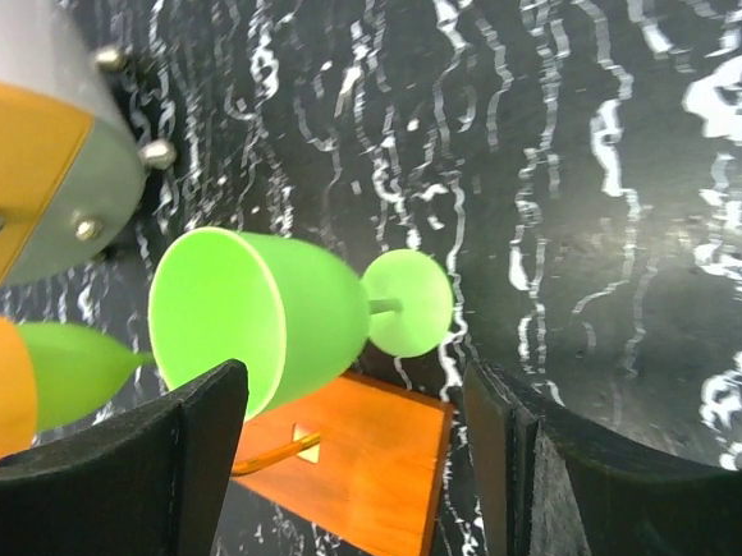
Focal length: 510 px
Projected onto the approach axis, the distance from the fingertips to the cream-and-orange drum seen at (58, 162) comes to 24.8 centimetres.
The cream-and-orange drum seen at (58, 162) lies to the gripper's left.
